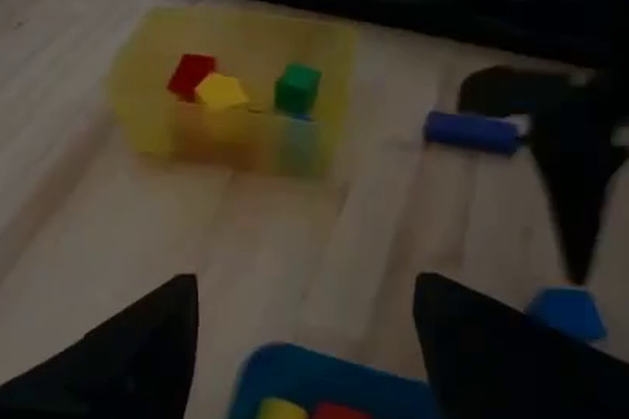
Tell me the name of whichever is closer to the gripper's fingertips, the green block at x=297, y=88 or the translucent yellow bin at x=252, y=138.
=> the translucent yellow bin
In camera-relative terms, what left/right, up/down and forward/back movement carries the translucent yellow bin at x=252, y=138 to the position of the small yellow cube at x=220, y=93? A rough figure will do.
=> 24 millimetres to the left, 34 millimetres up, 3 millimetres back
